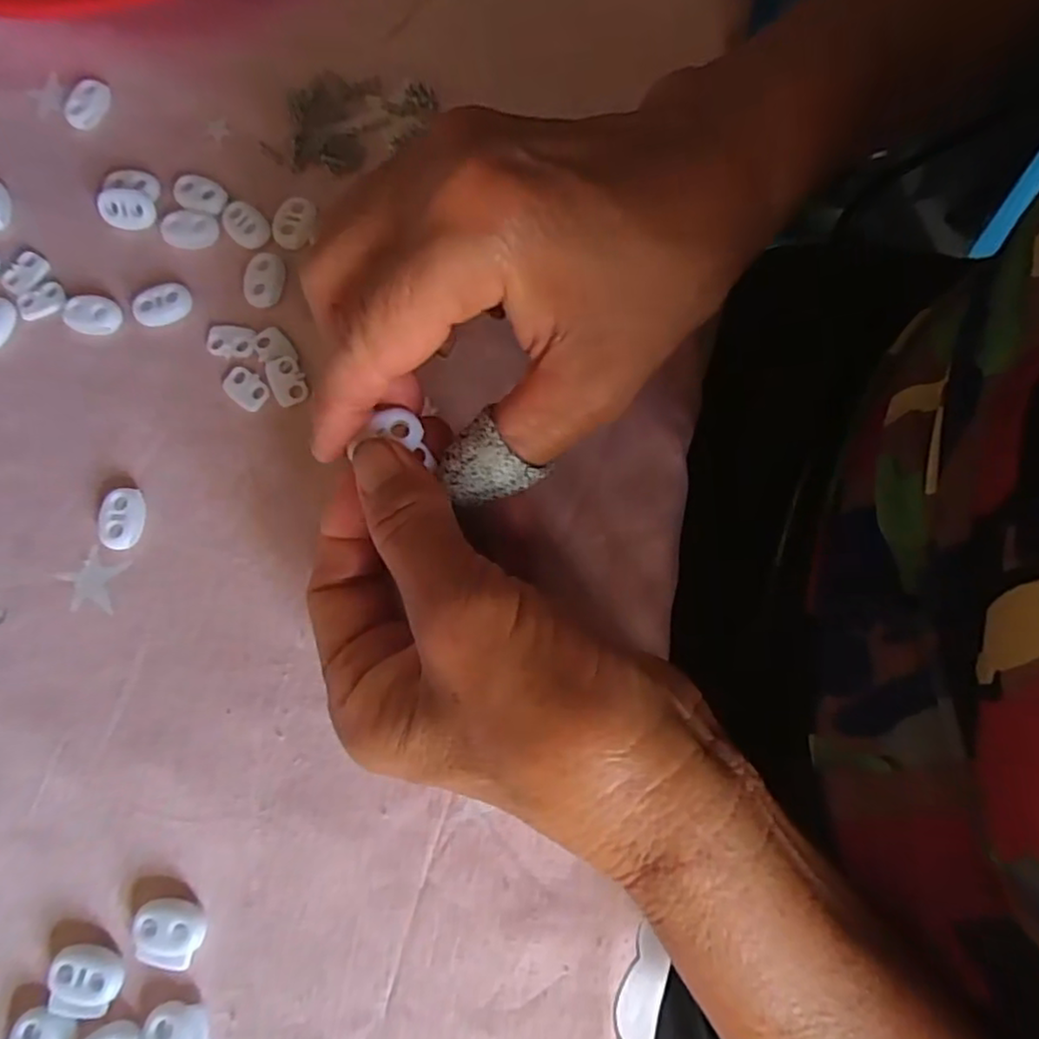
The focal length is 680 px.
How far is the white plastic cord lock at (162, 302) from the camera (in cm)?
26.5
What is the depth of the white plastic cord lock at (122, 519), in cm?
24.4
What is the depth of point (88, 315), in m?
0.262
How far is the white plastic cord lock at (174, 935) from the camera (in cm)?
21.0
